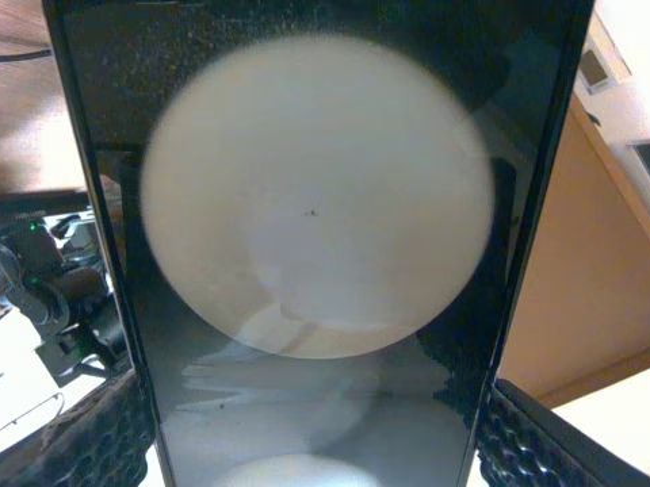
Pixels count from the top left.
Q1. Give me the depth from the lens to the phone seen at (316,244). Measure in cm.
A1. Around 7.2 centimeters.

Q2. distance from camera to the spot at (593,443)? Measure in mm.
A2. Around 66 millimeters.

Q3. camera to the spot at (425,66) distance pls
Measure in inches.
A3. Around 2.4 inches.

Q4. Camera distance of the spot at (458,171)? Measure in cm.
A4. Around 6.7 centimeters.

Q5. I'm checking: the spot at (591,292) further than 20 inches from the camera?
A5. Yep.

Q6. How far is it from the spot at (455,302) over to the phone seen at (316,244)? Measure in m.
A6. Around 0.027 meters.

